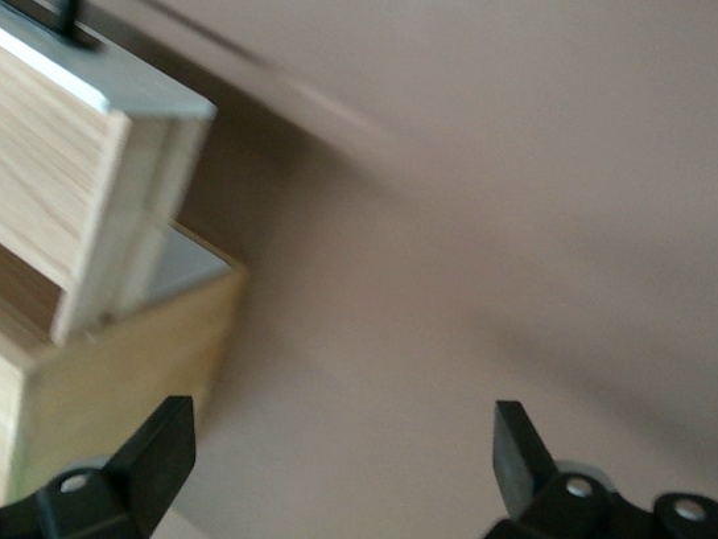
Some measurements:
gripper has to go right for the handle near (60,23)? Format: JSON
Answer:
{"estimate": false}
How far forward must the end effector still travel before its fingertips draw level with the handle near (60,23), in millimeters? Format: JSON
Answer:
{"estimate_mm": 183}
